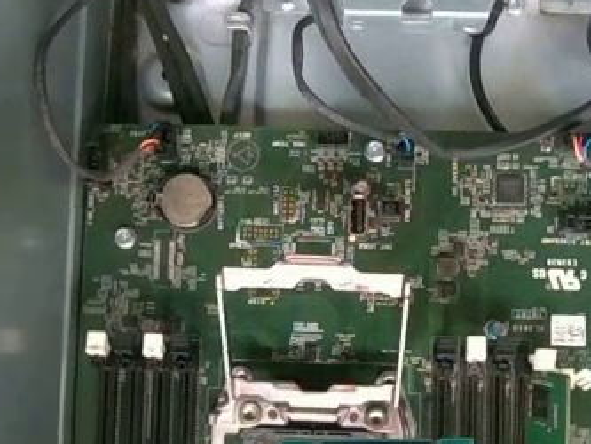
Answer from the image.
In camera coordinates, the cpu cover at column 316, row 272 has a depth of 26.1 cm.
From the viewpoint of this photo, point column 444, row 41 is 28.6 cm away.
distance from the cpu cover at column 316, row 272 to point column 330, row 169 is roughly 4.0 cm
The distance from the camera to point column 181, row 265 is 27.1 cm.
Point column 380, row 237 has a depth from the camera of 26.6 cm.
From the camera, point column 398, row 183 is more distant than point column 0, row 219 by 5.1 cm.
